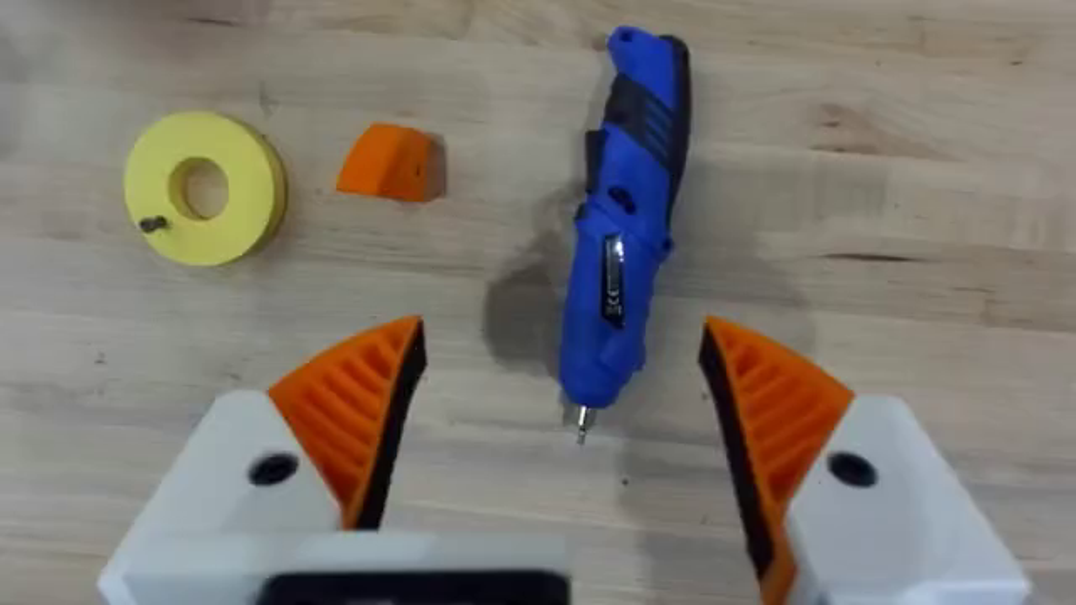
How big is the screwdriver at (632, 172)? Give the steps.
Real size ≈ 20.4 cm
Edge pixels: (598, 411), (652, 33)
Size in pixels = √((652 − 598)² + (411 − 33)²) = 382 px
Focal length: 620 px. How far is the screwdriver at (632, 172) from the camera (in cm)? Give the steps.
Distance = focal length × real size / size in pixels = 620 × 20.4 / 382 = 33.1 cm
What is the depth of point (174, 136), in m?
0.35
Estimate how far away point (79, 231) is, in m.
0.38
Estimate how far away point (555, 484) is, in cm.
38.5
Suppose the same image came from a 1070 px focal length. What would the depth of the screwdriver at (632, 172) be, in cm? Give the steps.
Distance = focal length × real size / size in pixels = 1070 × 20.4 / 382 = 57.1 cm
